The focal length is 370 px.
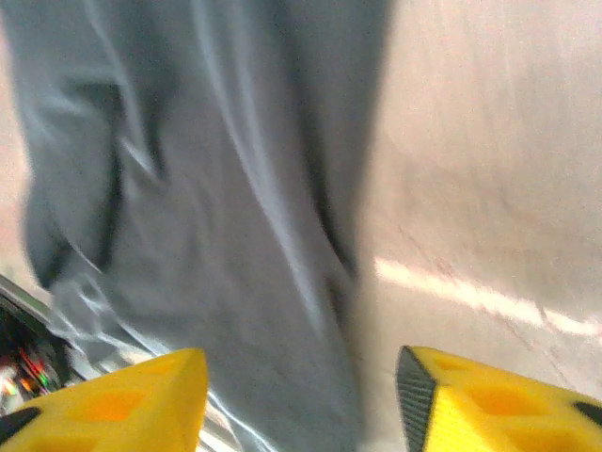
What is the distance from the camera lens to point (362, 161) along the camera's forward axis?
0.427 feet

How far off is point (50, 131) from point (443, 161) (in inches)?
7.13

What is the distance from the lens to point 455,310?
0.415ft

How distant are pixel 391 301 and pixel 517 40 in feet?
0.299

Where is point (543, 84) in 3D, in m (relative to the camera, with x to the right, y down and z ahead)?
(0.066, -0.038, 0.098)

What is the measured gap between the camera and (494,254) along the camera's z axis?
0.115m

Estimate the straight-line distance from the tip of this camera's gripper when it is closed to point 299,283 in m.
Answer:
0.054

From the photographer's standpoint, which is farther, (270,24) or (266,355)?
(266,355)

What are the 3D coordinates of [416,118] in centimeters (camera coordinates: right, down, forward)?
(3.8, -3.5, 11.7)

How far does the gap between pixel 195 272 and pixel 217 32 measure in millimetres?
104

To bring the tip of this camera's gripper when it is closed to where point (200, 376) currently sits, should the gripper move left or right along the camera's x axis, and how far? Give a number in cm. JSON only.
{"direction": "left", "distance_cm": 2.5}

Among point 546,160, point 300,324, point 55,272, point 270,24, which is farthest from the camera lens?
point 55,272

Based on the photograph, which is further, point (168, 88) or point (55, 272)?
point (55, 272)

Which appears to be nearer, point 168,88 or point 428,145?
point 428,145

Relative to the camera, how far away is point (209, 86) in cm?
14.8

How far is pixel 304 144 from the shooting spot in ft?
0.438

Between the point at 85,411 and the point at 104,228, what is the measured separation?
0.149m

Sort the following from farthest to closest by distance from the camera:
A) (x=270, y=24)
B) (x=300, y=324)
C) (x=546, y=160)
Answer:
(x=300, y=324), (x=270, y=24), (x=546, y=160)

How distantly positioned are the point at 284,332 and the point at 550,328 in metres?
0.097

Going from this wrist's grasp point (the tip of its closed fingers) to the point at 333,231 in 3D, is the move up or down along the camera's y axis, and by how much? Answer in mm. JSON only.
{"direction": "up", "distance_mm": 34}

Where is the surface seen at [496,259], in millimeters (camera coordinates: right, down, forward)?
(63, 10, 115)

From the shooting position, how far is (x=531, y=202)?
0.106 m

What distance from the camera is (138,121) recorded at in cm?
16.4

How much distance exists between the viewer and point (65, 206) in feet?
0.626

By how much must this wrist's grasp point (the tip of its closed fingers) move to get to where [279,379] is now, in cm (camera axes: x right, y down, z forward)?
(-0.9, 3.2, 7.1)

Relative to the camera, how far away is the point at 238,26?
0.418 ft

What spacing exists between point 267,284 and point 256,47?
91mm
